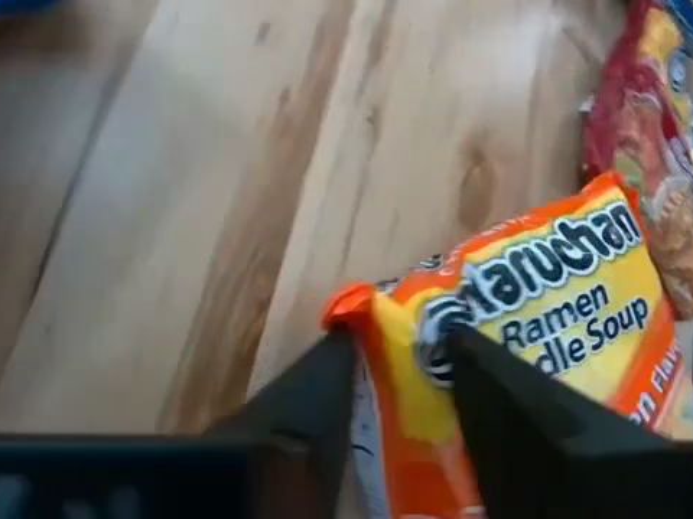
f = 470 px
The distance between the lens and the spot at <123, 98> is 9 centimeters.
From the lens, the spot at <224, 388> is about 10 centimeters away.
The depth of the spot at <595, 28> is 22 centimeters.
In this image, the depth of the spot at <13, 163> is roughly 8 centimeters.
